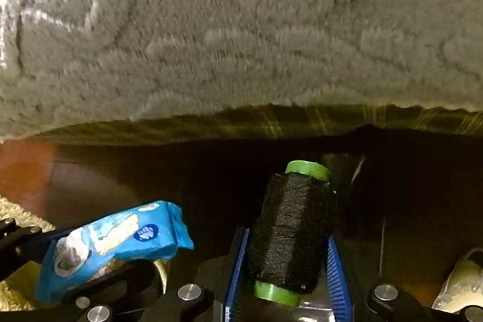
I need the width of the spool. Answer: For the spool, the width is 27 millimeters.
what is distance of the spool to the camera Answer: Along the camera's viewing axis, the spool is 102 millimeters out.
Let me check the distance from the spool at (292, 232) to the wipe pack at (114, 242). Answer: Measured point to point, the spool and the wipe pack are 97 millimeters apart.
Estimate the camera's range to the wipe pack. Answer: Along the camera's viewing axis, the wipe pack is 136 millimeters out.
